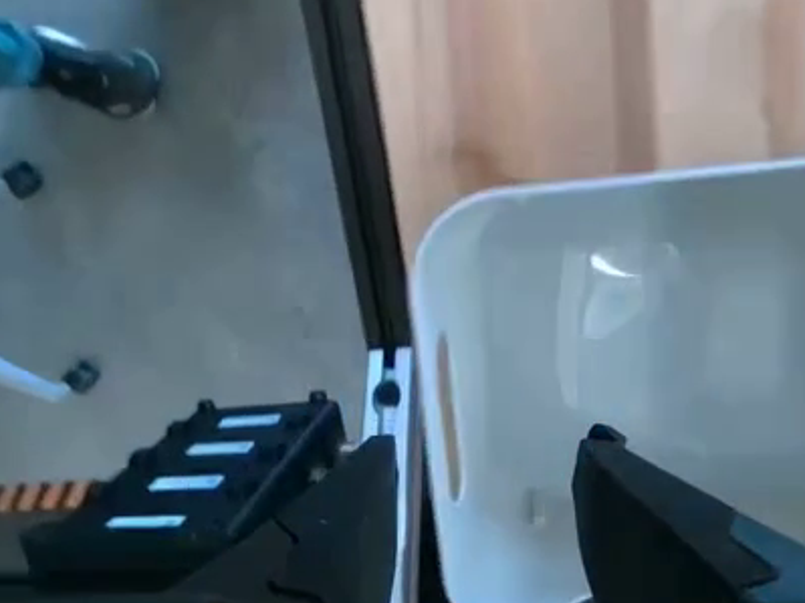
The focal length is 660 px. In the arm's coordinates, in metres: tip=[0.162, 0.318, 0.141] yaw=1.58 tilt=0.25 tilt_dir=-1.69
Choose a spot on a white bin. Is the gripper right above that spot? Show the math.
White bin: at (789, 313)
Spot straight below the gripper: (554, 274)
Error right in the picture ~ 0.085 m
Error up in the picture ~ -0.010 m
Picture right, in the arm's axes = (cos(yaw), sin(yaw)) = (cos(1.58), sin(1.58)) = (-0.009, 1.000)
Picture up, in the arm's axes = (-sin(yaw), cos(yaw)) = (-1.000, -0.009)
Move = error right * picture right + error up * picture up = 0.085 * (-0.009, 1.000) + (-0.010) * (-1.000, -0.009) = (0.009, 0.085) m
Goal = tip + move = (0.162, 0.318) + (0.009, 0.085) = (0.171, 0.403) m
Distance to move = sqrt(0.009**2 + 0.085**2) = 0.085 m
Lined up (within 0.02 m)? 0.085 >= 0.02, so no
